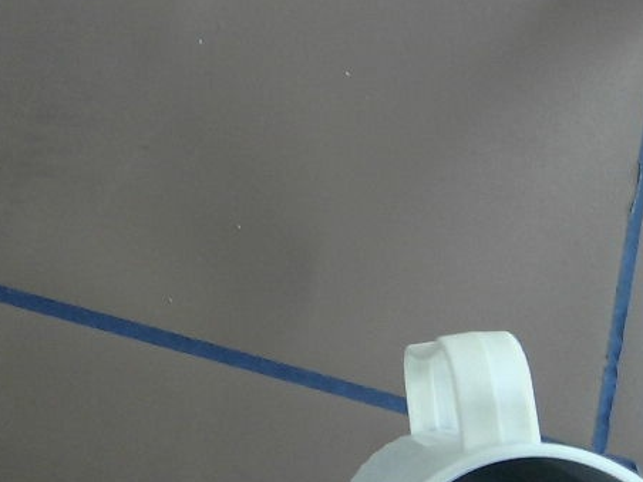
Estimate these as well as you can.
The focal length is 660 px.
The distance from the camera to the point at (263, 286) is 413 millimeters.
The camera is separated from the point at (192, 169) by 423 millimeters.
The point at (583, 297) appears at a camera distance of 431 millimeters.
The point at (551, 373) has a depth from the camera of 420 millimeters.
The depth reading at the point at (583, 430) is 417 millimeters.
